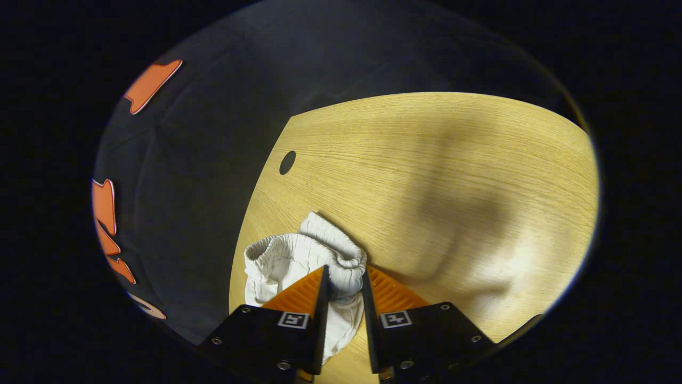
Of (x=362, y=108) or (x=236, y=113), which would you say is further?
(x=236, y=113)

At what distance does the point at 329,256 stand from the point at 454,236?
0.10m

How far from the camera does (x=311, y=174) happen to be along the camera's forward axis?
25.7 centimetres

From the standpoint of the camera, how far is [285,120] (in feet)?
1.47

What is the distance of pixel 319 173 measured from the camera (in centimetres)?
24.3

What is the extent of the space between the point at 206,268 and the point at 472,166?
0.67m

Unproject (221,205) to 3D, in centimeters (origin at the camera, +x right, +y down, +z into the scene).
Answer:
(-32.9, 2.7, 38.4)

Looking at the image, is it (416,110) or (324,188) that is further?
(324,188)

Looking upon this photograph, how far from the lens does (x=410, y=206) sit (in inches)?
5.40

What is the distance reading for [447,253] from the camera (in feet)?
0.34

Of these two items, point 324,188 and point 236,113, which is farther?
point 236,113

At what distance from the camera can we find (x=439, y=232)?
0.11m

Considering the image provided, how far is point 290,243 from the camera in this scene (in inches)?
7.14

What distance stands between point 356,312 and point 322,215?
5.21 inches

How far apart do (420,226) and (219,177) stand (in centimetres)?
45.4

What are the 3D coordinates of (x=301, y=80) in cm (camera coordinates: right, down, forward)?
(-11.6, -37.8, 37.7)

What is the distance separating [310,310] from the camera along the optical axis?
0.244 ft
